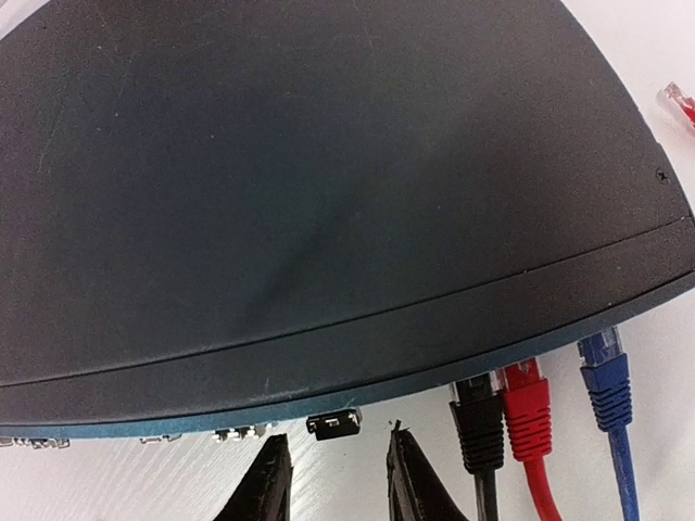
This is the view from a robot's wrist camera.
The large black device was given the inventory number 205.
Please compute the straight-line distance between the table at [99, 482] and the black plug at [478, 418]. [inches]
About 6.6 in

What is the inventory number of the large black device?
Number 205

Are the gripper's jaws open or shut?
The gripper's jaws are open.

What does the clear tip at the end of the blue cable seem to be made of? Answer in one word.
Plastic

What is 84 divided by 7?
It is 12

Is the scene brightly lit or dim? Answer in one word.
Bright

